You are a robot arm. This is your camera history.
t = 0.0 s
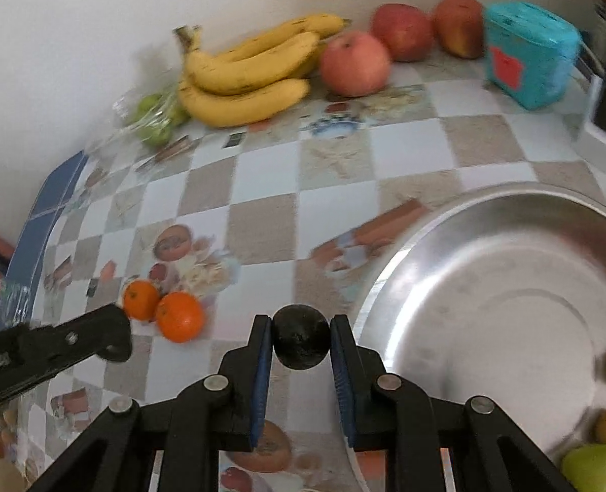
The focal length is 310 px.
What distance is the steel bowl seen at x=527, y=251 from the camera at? 6.8 inches
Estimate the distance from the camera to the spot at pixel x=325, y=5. 12.5 inches
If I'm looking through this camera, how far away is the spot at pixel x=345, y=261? 8.7 inches
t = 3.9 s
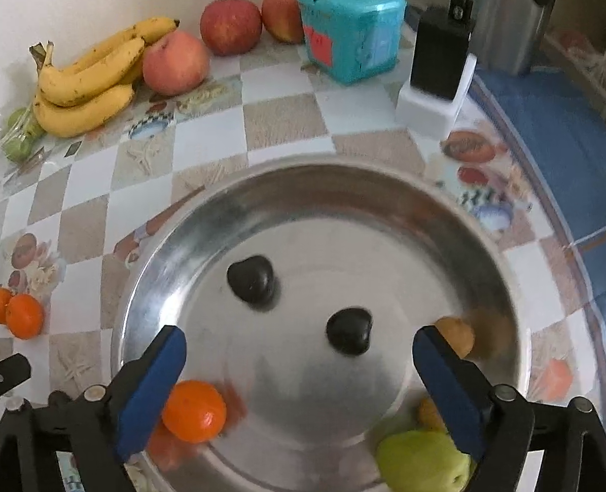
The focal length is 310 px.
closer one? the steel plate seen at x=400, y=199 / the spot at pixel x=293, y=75 the steel plate seen at x=400, y=199
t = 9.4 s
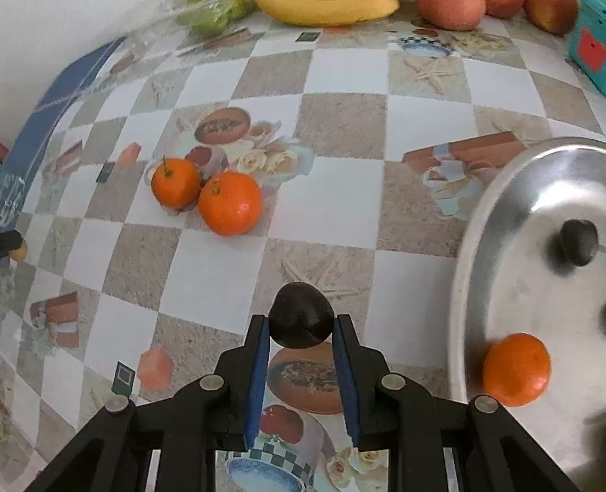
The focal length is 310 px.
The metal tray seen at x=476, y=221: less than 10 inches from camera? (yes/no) yes
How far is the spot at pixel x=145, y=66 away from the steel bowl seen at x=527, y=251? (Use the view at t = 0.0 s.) 21.9 inches
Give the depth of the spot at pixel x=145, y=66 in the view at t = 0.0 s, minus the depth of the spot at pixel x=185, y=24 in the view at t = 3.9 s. 3.0 inches
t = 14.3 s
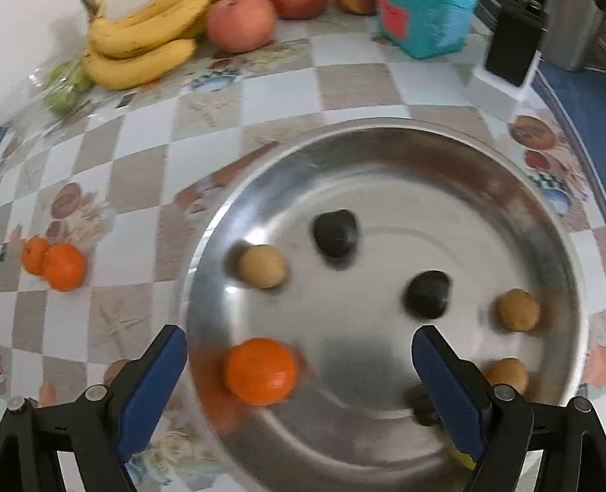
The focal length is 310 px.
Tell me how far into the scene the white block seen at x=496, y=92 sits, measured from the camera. 7.6 inches
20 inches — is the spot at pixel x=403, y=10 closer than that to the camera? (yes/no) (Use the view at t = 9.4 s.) yes
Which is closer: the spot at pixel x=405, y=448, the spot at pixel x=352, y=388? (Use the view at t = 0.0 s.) the spot at pixel x=405, y=448
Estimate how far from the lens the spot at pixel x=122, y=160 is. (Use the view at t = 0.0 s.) 16.8 inches
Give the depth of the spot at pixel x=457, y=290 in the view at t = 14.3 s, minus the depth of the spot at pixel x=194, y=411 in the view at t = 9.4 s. 4.2 inches
